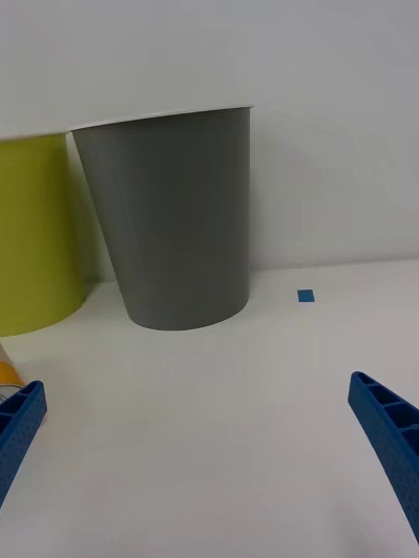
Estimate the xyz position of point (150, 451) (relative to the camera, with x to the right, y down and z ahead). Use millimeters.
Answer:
(-42, 123, 295)

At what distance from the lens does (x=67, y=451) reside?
30.2 cm

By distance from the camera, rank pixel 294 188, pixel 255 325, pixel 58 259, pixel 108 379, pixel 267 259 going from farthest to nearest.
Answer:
pixel 267 259 > pixel 294 188 > pixel 58 259 > pixel 255 325 > pixel 108 379

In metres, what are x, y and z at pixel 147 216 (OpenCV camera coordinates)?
(-0.062, -0.063, 0.410)

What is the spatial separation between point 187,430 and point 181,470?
3.8cm

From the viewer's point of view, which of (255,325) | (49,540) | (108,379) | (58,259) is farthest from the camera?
(58,259)

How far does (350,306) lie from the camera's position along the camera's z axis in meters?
0.48

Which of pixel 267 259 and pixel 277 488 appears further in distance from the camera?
pixel 267 259

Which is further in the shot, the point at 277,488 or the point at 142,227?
the point at 142,227

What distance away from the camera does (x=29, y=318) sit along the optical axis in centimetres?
50.0

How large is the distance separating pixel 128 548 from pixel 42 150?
1.299 feet

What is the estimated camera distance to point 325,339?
1.360ft

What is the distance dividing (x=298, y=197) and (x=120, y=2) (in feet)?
1.11

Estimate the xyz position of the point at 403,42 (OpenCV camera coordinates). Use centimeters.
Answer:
(23.3, -28.5, 49.0)

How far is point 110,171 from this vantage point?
0.40m

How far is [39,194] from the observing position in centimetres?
46.2

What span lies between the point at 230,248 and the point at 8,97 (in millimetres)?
384

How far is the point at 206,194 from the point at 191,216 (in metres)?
0.03

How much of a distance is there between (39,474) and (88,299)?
0.33 m

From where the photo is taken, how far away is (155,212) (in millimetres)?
407

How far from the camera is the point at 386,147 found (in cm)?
54.0

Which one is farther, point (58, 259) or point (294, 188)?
point (294, 188)

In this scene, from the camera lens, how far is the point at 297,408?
0.32 metres
